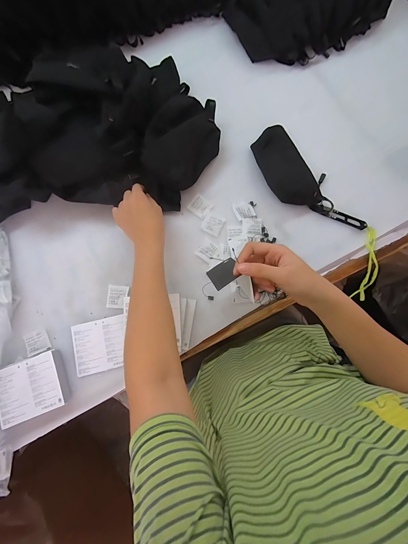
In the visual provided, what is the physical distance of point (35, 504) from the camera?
671 millimetres

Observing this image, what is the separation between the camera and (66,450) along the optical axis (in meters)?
0.801

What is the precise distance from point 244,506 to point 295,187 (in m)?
0.494

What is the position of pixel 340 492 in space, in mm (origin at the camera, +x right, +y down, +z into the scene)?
(105, 169, 193)

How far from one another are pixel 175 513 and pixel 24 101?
65.7 cm

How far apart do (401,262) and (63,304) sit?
86.9 centimetres

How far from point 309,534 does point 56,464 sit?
0.882 metres

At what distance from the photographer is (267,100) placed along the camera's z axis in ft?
2.097

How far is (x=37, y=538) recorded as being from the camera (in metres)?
0.631

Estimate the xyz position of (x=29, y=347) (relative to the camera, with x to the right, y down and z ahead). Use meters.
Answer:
(-0.313, 0.136, 0.450)

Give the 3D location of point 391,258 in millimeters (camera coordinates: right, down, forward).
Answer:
(544, -39, 728)

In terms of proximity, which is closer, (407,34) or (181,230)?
(181,230)

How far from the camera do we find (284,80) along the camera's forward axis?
609mm

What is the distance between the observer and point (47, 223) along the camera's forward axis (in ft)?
1.663

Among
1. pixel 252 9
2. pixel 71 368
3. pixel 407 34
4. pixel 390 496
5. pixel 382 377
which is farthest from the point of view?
pixel 407 34

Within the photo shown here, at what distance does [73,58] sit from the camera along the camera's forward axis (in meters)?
0.481

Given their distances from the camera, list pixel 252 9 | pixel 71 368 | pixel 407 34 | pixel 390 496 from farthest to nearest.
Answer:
pixel 407 34 > pixel 252 9 > pixel 71 368 > pixel 390 496

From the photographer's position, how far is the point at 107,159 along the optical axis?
1.501 ft

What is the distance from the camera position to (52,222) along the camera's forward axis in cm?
50.8

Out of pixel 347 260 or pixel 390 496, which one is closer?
pixel 390 496

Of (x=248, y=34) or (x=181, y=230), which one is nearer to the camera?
(x=181, y=230)

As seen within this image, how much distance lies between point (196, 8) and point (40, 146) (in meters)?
0.522

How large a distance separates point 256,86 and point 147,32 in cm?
29.6
